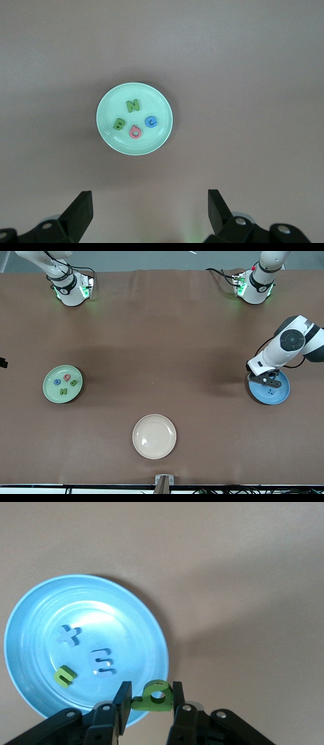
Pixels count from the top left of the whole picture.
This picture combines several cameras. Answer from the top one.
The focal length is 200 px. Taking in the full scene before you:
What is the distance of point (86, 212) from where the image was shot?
137 millimetres

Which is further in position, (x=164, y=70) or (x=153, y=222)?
(x=153, y=222)

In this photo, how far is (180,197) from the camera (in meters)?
0.616

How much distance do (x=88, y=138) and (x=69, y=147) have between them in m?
0.062

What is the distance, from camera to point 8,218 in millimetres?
619

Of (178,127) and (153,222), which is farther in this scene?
(153,222)

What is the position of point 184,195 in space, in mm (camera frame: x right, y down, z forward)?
(67, 231, 614)

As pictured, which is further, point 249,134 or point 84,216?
point 249,134

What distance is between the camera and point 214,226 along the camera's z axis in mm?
129

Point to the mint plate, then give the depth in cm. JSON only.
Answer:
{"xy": [109, 137], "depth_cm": 53.0}

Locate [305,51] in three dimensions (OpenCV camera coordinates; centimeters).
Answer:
(36.4, -18.0, 49.6)

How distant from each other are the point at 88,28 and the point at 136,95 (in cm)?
19.6

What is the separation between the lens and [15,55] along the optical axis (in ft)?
1.569

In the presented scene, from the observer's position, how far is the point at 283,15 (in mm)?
469

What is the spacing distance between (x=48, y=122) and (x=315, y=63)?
727 mm

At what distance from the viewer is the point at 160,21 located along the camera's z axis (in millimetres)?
466

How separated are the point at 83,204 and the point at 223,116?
0.471 m

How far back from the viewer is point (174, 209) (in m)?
0.628
